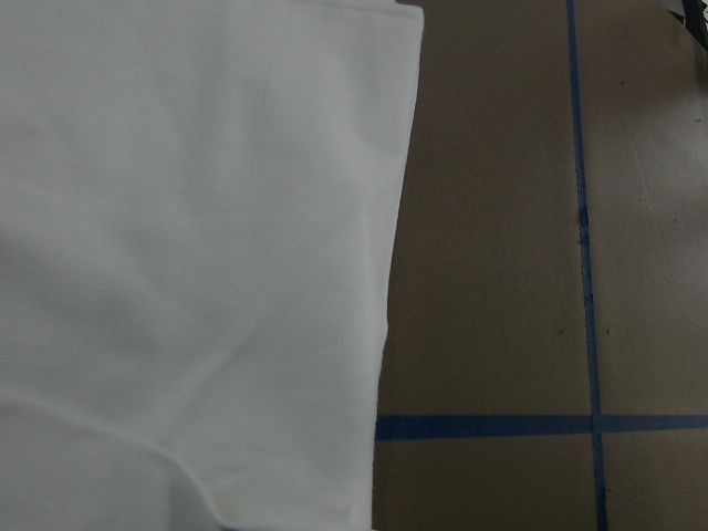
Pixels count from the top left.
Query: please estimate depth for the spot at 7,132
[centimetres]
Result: 13.8 cm.
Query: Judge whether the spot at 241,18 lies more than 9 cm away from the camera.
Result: Yes.
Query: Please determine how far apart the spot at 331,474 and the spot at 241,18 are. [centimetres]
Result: 16.0 cm.
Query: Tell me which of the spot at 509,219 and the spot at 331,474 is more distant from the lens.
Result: The spot at 509,219.
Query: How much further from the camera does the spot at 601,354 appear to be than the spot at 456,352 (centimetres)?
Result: 8.0 cm.
